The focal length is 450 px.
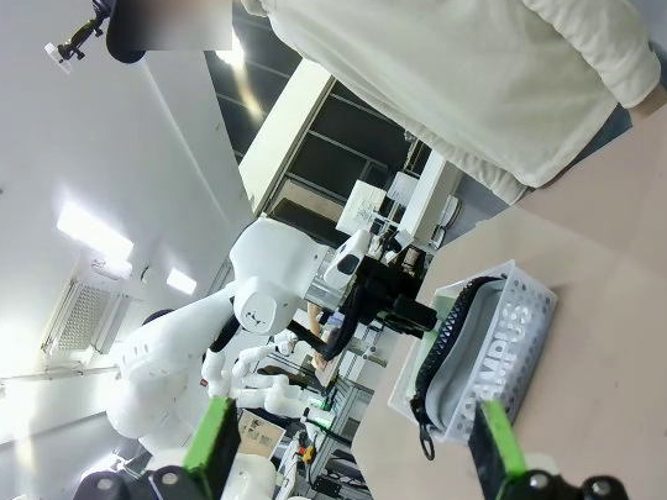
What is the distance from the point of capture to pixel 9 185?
217.8 cm

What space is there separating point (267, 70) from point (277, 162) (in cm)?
109.8

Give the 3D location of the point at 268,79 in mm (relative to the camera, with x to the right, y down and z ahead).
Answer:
(-733, -1969, 4910)

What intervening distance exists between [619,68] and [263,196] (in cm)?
515.8

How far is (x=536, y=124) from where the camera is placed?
0.591 meters

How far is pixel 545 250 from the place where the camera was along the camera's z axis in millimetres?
642

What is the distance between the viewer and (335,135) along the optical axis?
5.132 metres

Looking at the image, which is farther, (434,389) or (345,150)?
(345,150)

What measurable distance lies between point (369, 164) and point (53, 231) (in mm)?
3470

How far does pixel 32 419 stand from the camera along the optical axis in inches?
119.05

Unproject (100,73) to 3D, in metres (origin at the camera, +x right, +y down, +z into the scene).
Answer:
(-1.523, -1.189, 2.552)

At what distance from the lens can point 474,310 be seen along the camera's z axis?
0.502 m

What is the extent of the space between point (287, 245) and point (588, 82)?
47.1cm

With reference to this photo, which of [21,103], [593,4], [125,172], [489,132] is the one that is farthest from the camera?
[125,172]

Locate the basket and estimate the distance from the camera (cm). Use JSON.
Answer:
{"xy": [524, 287], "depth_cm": 47.6}

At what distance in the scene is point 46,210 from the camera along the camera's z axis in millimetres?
2568

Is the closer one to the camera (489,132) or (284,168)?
(489,132)

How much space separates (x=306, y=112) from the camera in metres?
5.084
